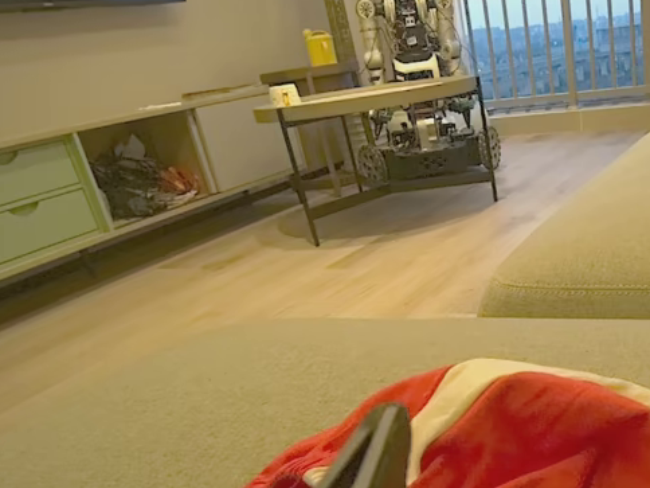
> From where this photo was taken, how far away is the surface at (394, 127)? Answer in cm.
That's 346.1 centimeters.
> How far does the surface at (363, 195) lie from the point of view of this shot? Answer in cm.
The surface at (363, 195) sits about 280.1 centimeters away.
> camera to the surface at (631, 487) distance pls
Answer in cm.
Estimated at 19.4 centimeters.
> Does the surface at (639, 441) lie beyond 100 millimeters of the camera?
yes
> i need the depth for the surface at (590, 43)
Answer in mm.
The surface at (590, 43) sits about 3999 millimeters away.
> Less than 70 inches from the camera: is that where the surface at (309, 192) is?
no
